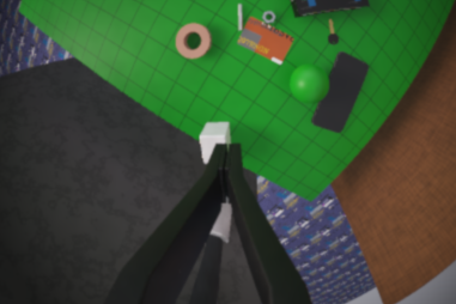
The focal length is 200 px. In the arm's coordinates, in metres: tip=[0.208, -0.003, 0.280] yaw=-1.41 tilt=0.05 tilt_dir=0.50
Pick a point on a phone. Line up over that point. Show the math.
Phone: at (340, 92)
Spot straight below the gripper: (244, 78)
Error right in the picture ~ 0.181 m
Error up in the picture ~ -0.020 m
Picture right, in the arm's axes = (cos(yaw), sin(yaw)) = (cos(-1.41), sin(-1.41)) = (0.160, -0.987)
Picture up, in the arm's axes = (-sin(yaw), cos(yaw)) = (0.987, 0.160)
Move = error right * picture right + error up * picture up = 0.181 * (0.160, -0.987) + (-0.020) * (0.987, 0.160) = (0.009, -0.182) m
New position = tip + move = (0.208, -0.003) + (0.009, -0.182) = (0.217, -0.185) m
Length of the move = sqrt(0.009**2 + (-0.182)**2) = 0.182 m
Lined up before moving (within 0.02 m)? 0.182 >= 0.02, so no
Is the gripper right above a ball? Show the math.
Ball: at (309, 84)
Spot straight below the gripper: (244, 78)
Error right in the picture ~ 0.100 m
Error up in the picture ~ 0.003 m
Picture right, in the arm's axes = (cos(yaw), sin(yaw)) = (cos(-1.41), sin(-1.41)) = (0.160, -0.987)
Picture up, in the arm's axes = (-sin(yaw), cos(yaw)) = (0.987, 0.160)
Move = error right * picture right + error up * picture up = 0.100 * (0.160, -0.987) + 0.003 * (0.987, 0.160) = (0.019, -0.098) m
New position = tip + move = (0.208, -0.003) + (0.019, -0.098) = (0.227, -0.101) m
Length of the move = sqrt(0.019**2 + (-0.098)**2) = 0.100 m
Lined up (within 0.02 m)? 0.100 >= 0.02, so no
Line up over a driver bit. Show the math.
Driver bit: at (241, 16)
Spot straight below the gripper: (244, 78)
Error right in the picture ~ -0.005 m
Error up in the picture ~ 0.110 m
Picture right, in the arm's axes = (cos(yaw), sin(yaw)) = (cos(-1.41), sin(-1.41)) = (0.160, -0.987)
Picture up, in the arm's axes = (-sin(yaw), cos(yaw)) = (0.987, 0.160)
Move = error right * picture right + error up * picture up = -0.005 * (0.160, -0.987) + 0.110 * (0.987, 0.160) = (0.108, 0.023) m
New position = tip + move = (0.208, -0.003) + (0.108, 0.023) = (0.316, 0.020) m
Length of the move = sqrt(0.108**2 + 0.023**2) = 0.110 m
Lined up before moving (within 0.02 m)? 0.110 >= 0.02, so no
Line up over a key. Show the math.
Key: at (333, 35)
Spot straight below the gripper: (244, 78)
Error right in the picture ~ 0.159 m
Error up in the picture ~ 0.086 m
Picture right, in the arm's axes = (cos(yaw), sin(yaw)) = (cos(-1.41), sin(-1.41)) = (0.160, -0.987)
Picture up, in the arm's axes = (-sin(yaw), cos(yaw)) = (0.987, 0.160)
Move = error right * picture right + error up * picture up = 0.159 * (0.160, -0.987) + 0.086 * (0.987, 0.160) = (0.110, -0.143) m
New position = tip + move = (0.208, -0.003) + (0.110, -0.143) = (0.318, -0.146) m
Length of the move = sqrt(0.110**2 + (-0.143)**2) = 0.180 m
Lined up before moving (within 0.02 m)? 0.180 >= 0.02, so no
